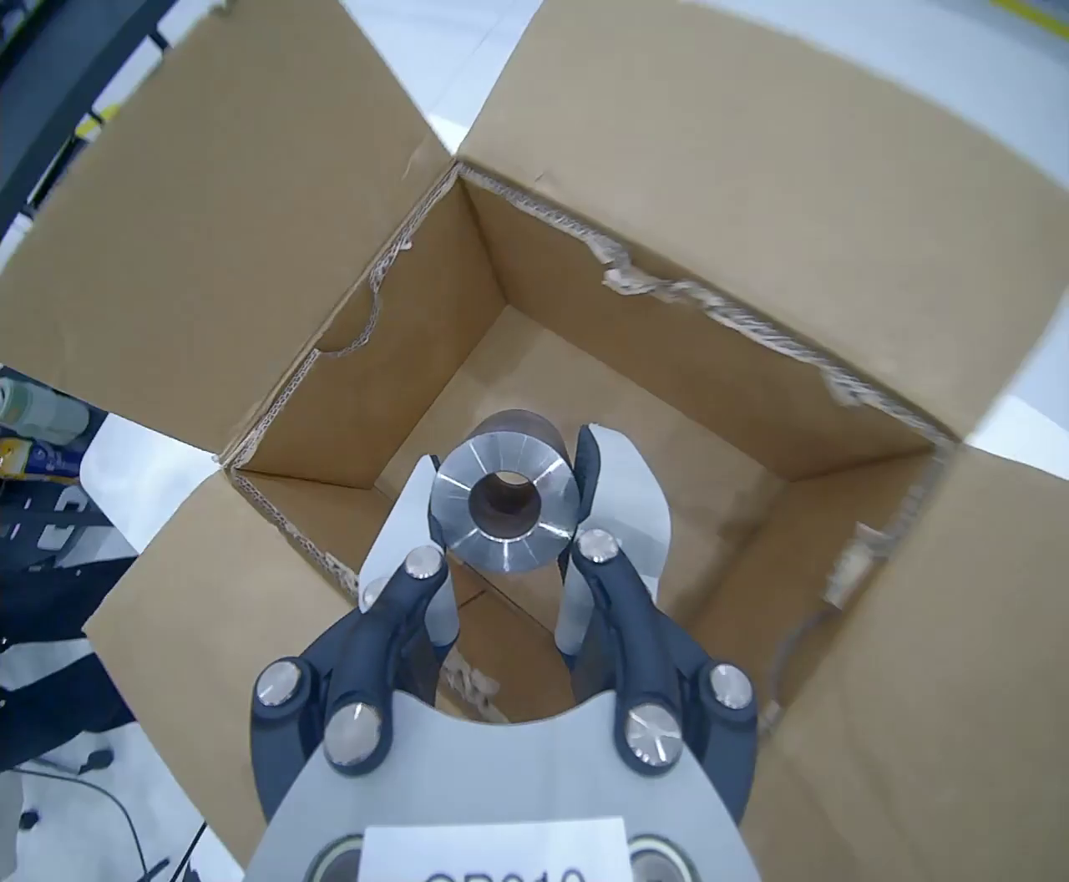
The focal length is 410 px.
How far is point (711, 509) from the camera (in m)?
0.328
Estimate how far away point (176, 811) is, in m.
1.010
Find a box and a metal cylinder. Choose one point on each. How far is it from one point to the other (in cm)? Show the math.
Box: at (688, 230), depth ≈ 19.7 cm
Metal cylinder: at (484, 515), depth ≈ 10.7 cm
Offset in the image plane ≈ 15.4 cm
Depth offset = 19.7 − 10.7 = 9.0 cm
Straight-line distance = √(offset in the image plane² + depth offset²) = √(15.4² + 9.0²) = 17.8 cm
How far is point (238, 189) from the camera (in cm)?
18.5
